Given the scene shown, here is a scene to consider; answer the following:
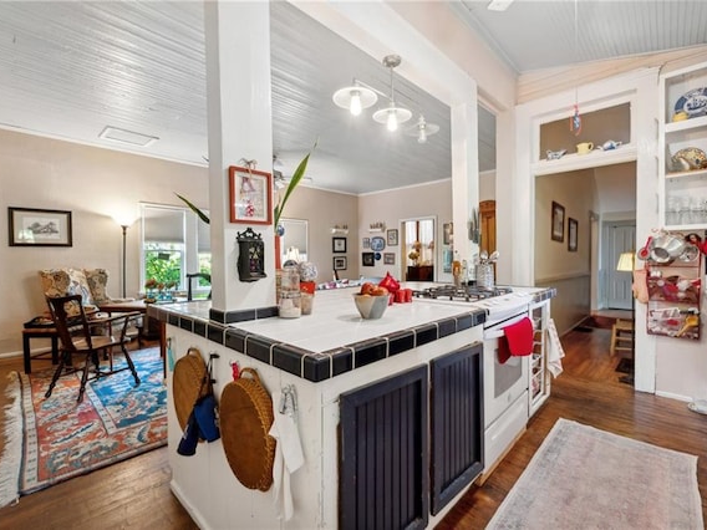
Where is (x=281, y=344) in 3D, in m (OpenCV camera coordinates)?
(-0.21, 0.24, 1.00)

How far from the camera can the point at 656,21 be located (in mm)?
2342

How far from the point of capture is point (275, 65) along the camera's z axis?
2825 mm

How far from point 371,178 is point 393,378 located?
6.15 metres

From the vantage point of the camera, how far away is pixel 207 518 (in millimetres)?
1482

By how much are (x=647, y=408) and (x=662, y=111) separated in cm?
240

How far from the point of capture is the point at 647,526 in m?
1.41

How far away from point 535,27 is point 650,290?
2.42 metres

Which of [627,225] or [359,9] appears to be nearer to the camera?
[359,9]

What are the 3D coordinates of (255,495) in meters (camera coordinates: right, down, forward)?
(-0.33, 0.79, 1.14)

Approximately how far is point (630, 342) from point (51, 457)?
223 inches

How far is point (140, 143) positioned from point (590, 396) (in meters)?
6.19

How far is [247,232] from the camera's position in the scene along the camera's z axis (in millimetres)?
1396

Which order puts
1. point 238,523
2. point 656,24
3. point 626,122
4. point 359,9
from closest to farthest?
point 238,523 < point 359,9 < point 656,24 < point 626,122

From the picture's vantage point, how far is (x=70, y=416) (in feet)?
8.84

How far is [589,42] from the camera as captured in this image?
8.85ft

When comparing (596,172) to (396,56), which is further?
(596,172)

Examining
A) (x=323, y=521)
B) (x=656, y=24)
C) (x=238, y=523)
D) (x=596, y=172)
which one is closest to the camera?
(x=323, y=521)

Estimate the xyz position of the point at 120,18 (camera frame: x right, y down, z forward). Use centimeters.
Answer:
(-160, -170, 235)

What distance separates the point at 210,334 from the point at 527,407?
6.61 feet

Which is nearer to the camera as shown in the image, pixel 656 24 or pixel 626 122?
pixel 656 24

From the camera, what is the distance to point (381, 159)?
18.2 ft

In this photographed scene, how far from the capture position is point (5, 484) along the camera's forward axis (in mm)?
1904
